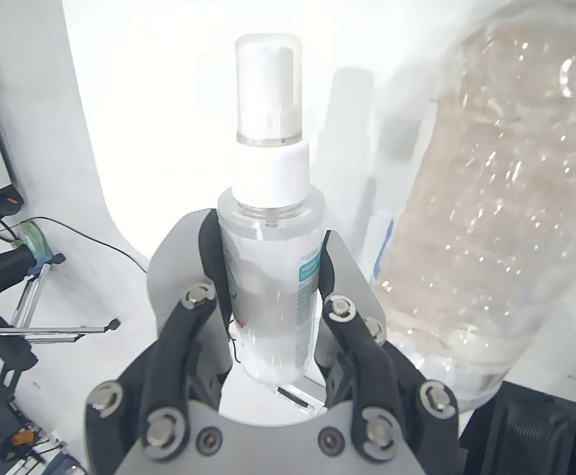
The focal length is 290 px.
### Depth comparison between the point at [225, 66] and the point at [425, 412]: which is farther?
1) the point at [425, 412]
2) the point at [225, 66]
2)

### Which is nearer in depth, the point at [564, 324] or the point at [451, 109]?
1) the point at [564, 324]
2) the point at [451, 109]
2)

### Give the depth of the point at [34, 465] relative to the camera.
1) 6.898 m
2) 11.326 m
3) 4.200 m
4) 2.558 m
3)

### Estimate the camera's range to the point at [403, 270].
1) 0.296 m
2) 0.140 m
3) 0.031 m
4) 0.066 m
2)

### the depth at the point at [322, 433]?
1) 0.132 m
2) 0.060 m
2)

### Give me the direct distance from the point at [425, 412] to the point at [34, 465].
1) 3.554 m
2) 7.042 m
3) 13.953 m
2)

